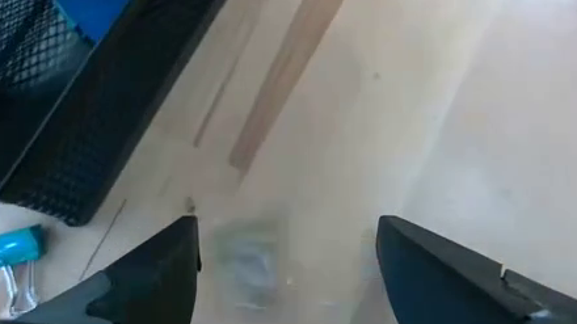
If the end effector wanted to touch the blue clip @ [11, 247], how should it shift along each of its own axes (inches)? left: 3.2 / down: 0.4 / forward: 0.4
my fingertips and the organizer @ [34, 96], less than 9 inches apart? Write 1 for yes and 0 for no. 1
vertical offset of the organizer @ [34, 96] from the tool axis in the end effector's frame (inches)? up: 1.1
